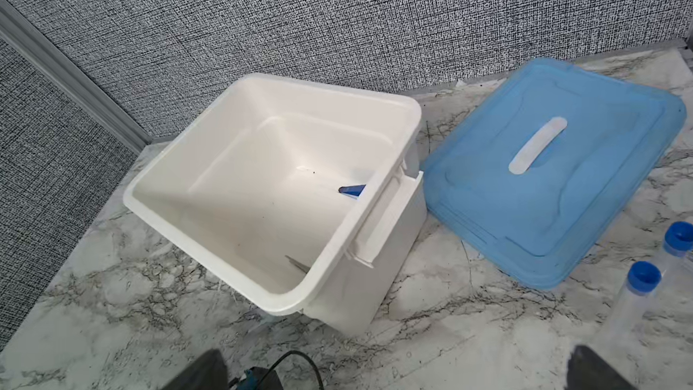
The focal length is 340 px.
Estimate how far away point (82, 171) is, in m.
0.764
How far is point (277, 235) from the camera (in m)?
0.529
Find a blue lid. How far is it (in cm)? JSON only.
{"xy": [533, 215], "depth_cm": 41.4}
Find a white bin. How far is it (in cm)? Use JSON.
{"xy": [239, 194], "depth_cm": 53.2}
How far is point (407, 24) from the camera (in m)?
0.602
